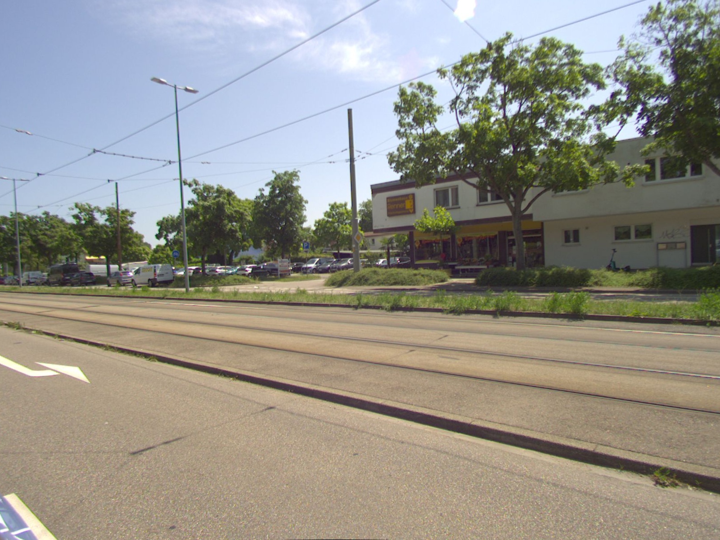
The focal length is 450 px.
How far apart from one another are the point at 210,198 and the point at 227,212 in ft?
15.7

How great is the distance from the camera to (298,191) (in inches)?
1667

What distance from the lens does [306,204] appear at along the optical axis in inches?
1592

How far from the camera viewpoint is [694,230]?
24.6 metres

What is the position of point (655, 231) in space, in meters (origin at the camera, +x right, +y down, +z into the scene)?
(16.09, -2.01, 25.28)

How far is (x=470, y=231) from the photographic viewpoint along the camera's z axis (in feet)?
105

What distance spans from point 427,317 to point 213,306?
9477mm

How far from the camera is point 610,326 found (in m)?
8.88

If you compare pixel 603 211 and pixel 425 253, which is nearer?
pixel 603 211

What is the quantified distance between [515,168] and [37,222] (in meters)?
67.9

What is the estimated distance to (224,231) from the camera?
3807 cm

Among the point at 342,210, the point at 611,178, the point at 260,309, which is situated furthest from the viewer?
the point at 342,210

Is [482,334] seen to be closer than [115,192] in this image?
Yes

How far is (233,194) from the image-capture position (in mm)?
39254

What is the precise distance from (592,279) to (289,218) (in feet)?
88.5

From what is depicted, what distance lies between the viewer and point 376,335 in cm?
878

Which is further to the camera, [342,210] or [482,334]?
[342,210]

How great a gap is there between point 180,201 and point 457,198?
1779 cm

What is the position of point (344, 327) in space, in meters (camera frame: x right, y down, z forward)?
(-0.38, 1.27, 10.22)

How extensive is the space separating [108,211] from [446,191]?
1550 inches

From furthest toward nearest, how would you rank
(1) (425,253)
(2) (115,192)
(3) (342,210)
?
(3) (342,210), (2) (115,192), (1) (425,253)

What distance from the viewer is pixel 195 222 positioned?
4040 centimetres

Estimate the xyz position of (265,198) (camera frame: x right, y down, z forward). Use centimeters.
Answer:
(-915, -671, 4281)
